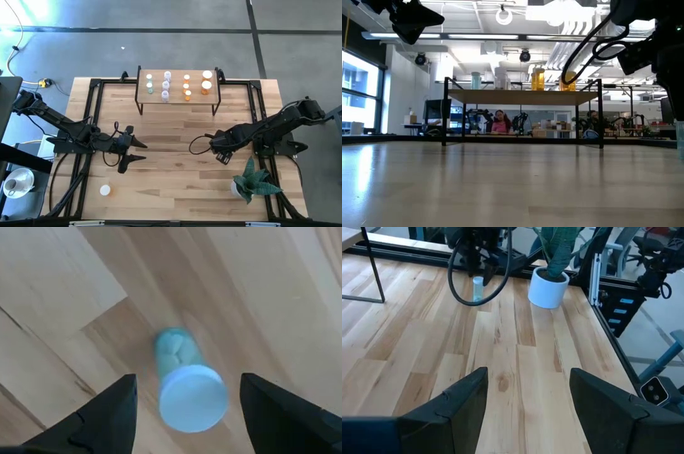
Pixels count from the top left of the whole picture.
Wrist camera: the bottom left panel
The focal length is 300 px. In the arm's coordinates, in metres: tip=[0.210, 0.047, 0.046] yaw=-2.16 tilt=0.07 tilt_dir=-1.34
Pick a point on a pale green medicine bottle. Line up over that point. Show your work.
Pale green medicine bottle: pixel (185, 382)
Going straight down, the gripper lands at: (193, 384)
Offset right in the image ~ -0.005 m
Offset up in the image ~ 0.011 m
Image right, in the arm's axes = (cos(yaw), sin(yaw)) = (cos(-2.16), sin(-2.16)) = (-0.556, -0.831)
Image up, in the arm's axes = (-sin(yaw), cos(yaw)) = (0.831, -0.556)
Move = offset right * image right + offset up * image up = -0.005 * (-0.556, -0.831) + 0.011 * (0.831, -0.556) = (0.012, -0.002) m
New position = tip + move = (0.210, 0.047) + (0.012, -0.002) = (0.222, 0.045) m
Distance to move = sqrt(0.012**2 + (-0.002)**2) = 0.012 m
Already lined up (within 0.02 m)? 0.012 < 0.02, so yes
